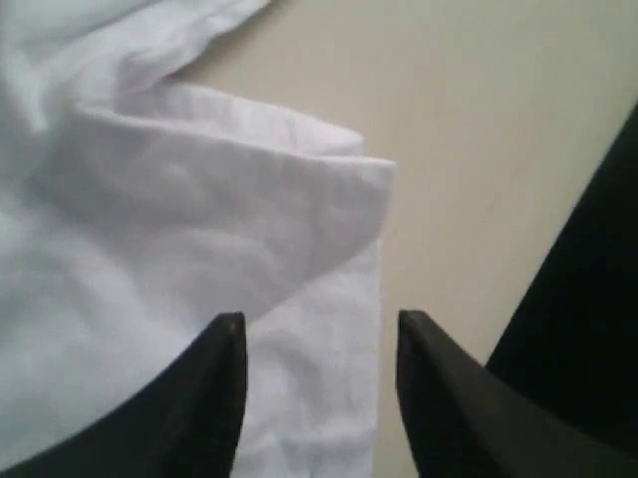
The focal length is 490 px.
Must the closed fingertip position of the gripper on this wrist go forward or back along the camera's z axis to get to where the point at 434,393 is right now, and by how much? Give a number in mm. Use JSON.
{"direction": "back", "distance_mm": 21}

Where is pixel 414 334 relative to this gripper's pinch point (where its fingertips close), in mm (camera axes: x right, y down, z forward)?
(20, -5, -9)

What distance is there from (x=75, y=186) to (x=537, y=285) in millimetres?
184

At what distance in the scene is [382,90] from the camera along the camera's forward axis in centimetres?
19.1

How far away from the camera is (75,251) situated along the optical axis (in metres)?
0.17

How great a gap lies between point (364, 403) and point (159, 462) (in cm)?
13.5

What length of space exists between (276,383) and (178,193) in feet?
0.26

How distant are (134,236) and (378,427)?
0.386 feet

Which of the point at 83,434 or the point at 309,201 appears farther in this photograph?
the point at 309,201

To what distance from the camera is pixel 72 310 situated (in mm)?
172

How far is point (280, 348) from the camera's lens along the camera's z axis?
186 millimetres

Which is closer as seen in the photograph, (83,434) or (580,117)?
(83,434)

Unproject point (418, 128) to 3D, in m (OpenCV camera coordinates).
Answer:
(0.040, -0.035, 0.195)

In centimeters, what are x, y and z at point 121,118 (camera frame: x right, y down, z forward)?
(-6.9, -3.5, 17.4)

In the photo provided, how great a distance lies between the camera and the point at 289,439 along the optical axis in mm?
182

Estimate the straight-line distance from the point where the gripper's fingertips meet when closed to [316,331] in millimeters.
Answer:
71

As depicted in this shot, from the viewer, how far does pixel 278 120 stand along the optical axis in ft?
0.61

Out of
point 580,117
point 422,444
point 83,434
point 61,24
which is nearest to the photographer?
point 83,434

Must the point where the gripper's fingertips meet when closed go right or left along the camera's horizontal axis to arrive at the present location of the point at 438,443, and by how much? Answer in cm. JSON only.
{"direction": "right", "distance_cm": 2.2}

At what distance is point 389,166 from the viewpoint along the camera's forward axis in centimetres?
19.1

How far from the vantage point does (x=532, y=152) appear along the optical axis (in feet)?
0.67

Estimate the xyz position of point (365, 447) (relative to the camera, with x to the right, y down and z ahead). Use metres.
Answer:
(0.018, 0.088, 0.189)

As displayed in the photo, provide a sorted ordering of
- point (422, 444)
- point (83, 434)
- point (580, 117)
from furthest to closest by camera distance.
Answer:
point (580, 117)
point (422, 444)
point (83, 434)

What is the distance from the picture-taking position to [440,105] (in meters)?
0.20

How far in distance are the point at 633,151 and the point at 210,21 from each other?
17.9 centimetres

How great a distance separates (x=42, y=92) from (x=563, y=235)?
0.680 feet
